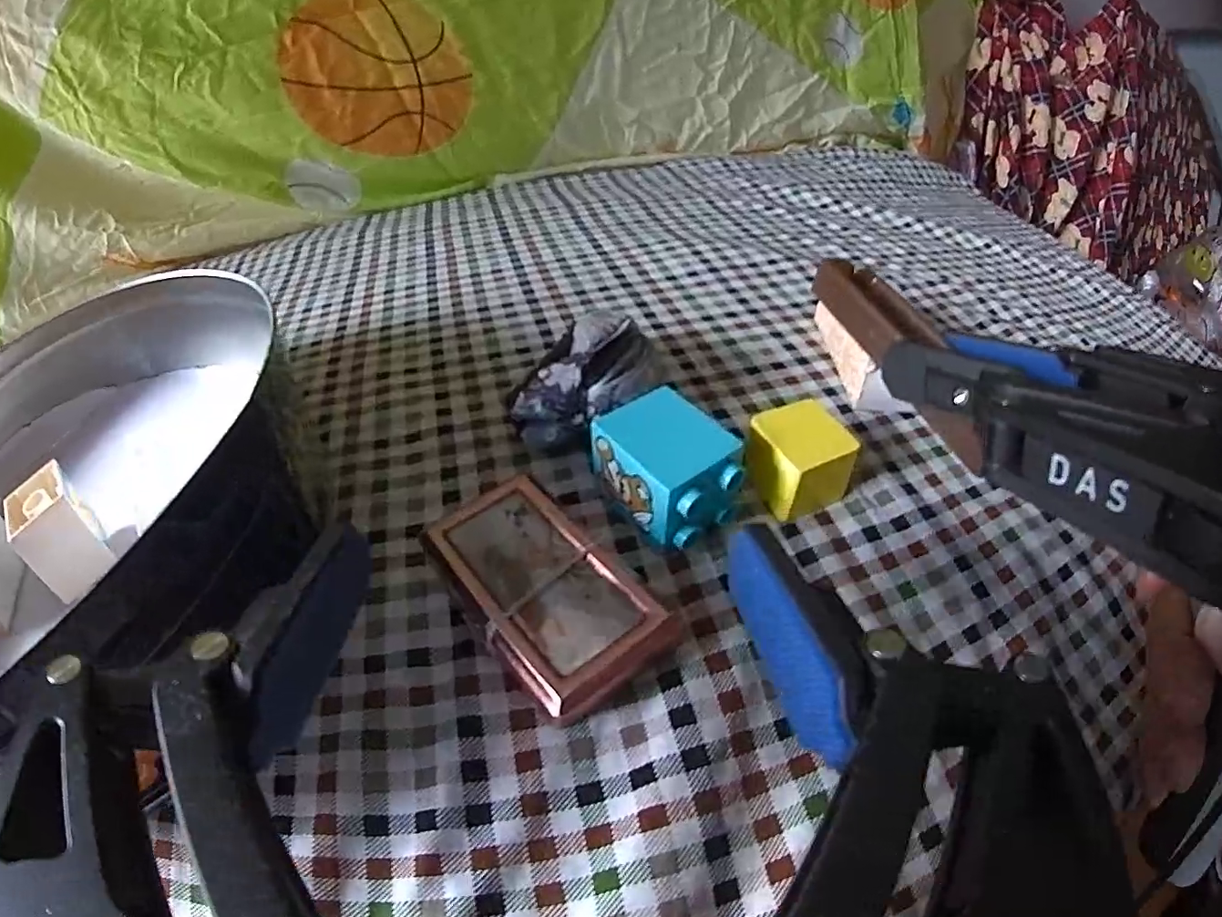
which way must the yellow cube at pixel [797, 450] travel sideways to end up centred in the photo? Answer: Left.
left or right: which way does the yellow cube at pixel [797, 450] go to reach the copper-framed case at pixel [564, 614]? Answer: Left.
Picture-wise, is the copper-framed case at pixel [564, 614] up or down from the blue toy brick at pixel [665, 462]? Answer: Down.
